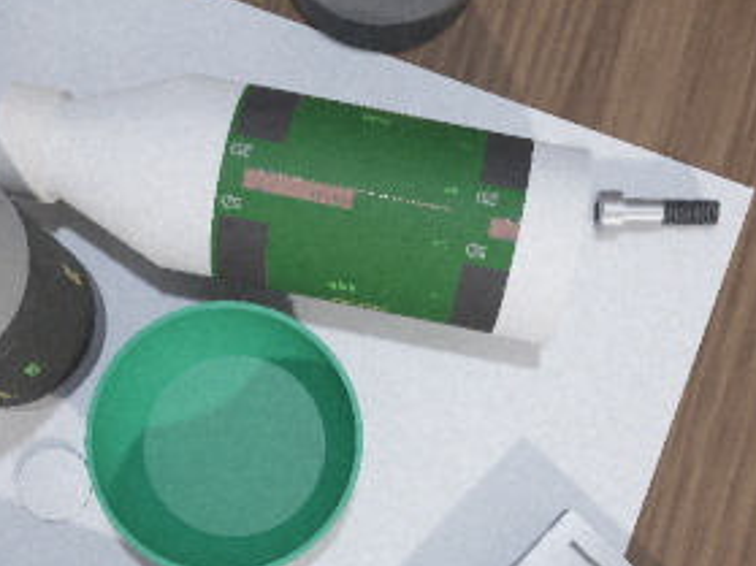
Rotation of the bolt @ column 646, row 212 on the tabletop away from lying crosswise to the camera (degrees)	0
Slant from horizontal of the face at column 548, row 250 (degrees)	17
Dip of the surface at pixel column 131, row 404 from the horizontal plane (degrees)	65
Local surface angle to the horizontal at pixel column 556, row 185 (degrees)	21
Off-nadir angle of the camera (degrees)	11
